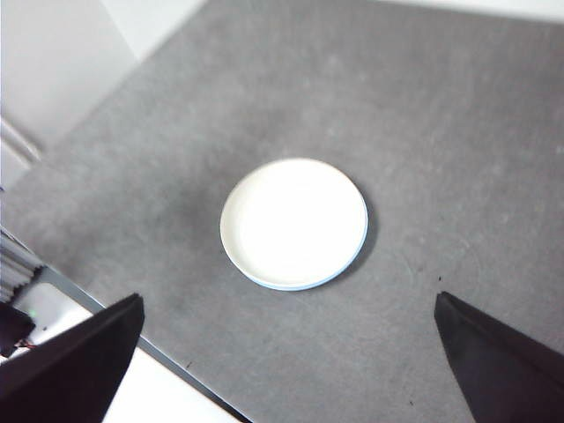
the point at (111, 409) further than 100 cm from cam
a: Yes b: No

b

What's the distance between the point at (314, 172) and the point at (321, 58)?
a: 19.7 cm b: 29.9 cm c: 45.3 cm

b

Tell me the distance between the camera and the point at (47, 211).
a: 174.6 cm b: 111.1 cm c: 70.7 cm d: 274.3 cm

c

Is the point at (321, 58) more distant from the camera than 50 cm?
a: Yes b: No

a

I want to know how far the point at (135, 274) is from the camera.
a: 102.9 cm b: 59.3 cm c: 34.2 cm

b

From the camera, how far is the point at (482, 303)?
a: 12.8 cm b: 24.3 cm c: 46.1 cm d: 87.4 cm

c

